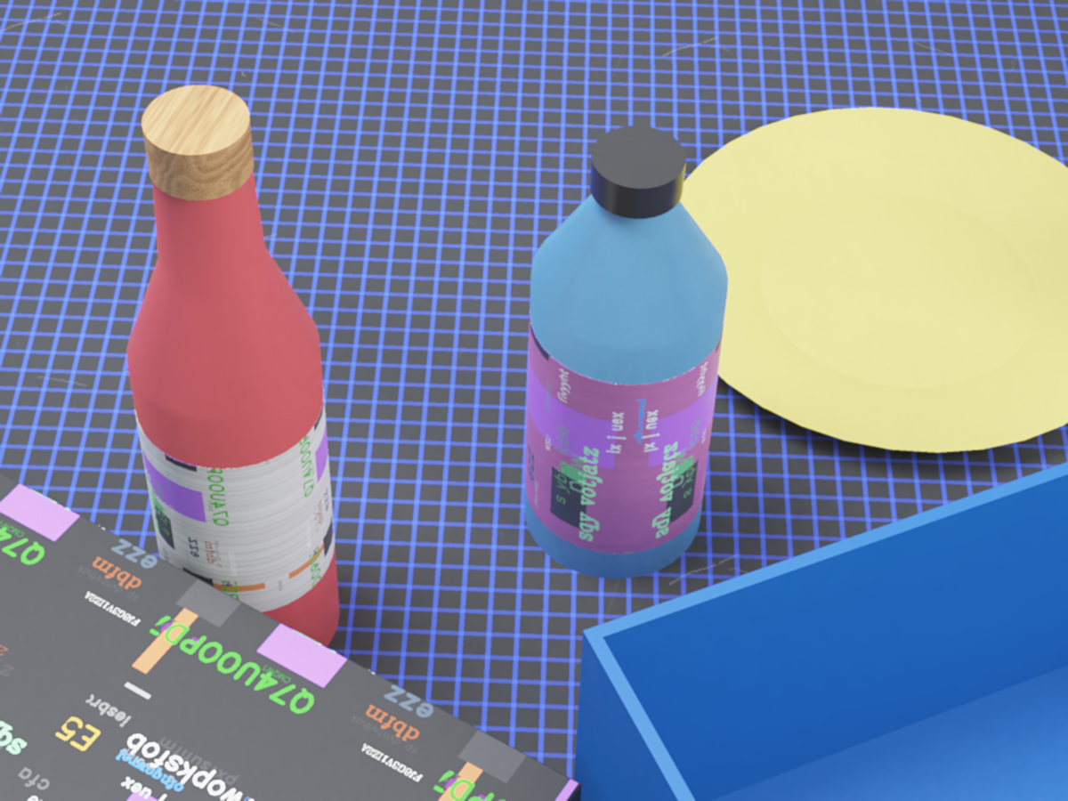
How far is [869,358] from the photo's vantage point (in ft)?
2.862

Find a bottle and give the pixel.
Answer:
(230, 378)

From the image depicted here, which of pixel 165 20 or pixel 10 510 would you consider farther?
pixel 165 20

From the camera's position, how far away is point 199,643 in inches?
27.51

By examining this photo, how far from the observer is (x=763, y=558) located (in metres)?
0.808

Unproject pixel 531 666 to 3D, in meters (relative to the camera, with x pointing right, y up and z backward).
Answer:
(-0.001, -0.094, -0.773)

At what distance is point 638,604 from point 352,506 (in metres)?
0.115

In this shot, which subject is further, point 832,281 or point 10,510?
point 832,281

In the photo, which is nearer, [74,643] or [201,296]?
[201,296]

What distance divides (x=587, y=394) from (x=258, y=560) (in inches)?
4.79

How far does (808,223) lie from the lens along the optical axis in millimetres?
924

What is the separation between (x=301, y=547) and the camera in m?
0.725

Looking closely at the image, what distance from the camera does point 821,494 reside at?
32.66 inches

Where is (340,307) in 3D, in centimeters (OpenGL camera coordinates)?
(-7.9, 3.8, -89.1)

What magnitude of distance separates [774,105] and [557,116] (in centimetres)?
9.8

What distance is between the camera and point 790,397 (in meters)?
0.845

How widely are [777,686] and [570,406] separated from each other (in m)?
0.118

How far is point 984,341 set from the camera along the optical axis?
880mm
